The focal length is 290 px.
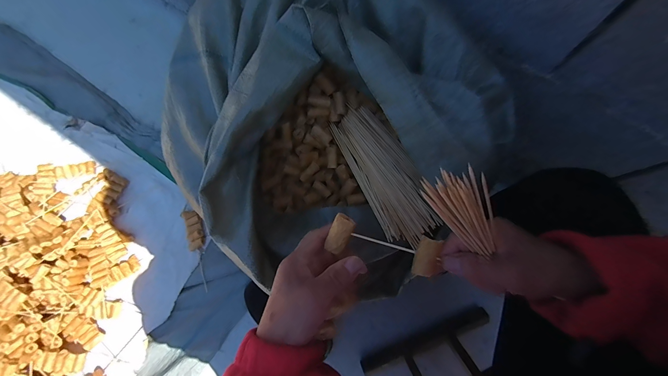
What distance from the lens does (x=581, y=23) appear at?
1.189 feet

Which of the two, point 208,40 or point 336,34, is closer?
point 336,34

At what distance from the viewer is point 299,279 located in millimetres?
271

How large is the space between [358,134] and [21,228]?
0.897 m

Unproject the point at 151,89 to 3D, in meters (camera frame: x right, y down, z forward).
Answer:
(-0.586, -0.316, 0.921)

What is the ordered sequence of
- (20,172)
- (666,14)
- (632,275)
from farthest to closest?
1. (20,172)
2. (666,14)
3. (632,275)

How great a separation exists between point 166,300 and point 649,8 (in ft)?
3.287

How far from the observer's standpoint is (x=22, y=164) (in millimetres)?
822

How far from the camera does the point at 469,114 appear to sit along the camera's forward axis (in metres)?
0.393

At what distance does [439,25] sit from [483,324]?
2.020ft

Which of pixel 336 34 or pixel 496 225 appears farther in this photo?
pixel 336 34

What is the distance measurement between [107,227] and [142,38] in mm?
644

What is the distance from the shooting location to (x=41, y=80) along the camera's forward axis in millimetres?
915

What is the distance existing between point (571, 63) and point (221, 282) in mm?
837

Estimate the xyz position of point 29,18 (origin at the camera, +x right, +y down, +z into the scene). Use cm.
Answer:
(-105.6, -58.9, 99.7)

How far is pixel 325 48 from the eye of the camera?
40.2 cm

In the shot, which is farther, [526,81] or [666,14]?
[526,81]

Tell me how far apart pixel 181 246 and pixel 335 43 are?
0.660 metres

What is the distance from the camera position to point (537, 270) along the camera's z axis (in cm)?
25.1

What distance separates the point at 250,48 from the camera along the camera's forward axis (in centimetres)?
45.1

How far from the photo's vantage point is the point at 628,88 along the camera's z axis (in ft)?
1.293

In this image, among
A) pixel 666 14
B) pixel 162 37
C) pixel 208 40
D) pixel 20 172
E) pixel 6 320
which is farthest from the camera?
pixel 162 37

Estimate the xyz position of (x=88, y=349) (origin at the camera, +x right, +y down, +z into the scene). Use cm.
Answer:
(-58.8, 38.7, 68.9)
